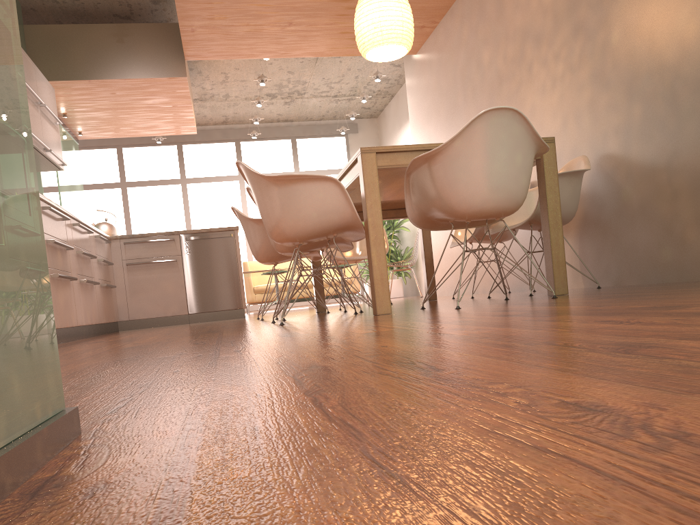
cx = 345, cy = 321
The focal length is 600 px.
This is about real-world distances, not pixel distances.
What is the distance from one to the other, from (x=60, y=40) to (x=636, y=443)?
7.26 metres

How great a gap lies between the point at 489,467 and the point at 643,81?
3735mm

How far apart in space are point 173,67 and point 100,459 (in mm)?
6797

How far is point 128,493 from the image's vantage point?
37cm

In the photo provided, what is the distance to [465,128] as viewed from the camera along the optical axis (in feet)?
8.70

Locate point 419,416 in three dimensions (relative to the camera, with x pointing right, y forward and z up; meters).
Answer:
(0.06, 0.50, -0.08)

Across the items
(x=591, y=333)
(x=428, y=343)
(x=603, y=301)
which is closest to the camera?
(x=591, y=333)

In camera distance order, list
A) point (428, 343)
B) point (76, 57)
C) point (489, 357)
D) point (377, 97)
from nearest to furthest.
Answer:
point (489, 357)
point (428, 343)
point (76, 57)
point (377, 97)

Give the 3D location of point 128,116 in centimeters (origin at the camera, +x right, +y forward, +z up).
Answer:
(-270, 753, 255)

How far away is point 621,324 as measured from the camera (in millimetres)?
1151

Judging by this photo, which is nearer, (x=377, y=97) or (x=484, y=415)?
(x=484, y=415)

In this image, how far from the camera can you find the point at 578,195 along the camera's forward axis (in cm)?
369

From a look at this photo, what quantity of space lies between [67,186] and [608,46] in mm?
6231

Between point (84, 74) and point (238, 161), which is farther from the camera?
point (84, 74)

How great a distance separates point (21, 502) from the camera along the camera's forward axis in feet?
1.22

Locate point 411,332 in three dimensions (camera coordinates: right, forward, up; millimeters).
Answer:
(166, 1509, -29)

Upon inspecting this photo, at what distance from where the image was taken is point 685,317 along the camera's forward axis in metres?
1.16

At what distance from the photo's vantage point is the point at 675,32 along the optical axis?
3.13 metres

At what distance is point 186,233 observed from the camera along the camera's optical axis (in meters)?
5.79

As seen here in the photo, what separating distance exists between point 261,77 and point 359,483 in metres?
8.08

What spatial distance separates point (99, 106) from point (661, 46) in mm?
6080

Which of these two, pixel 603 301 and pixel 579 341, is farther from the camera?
pixel 603 301

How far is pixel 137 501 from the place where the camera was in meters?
0.35
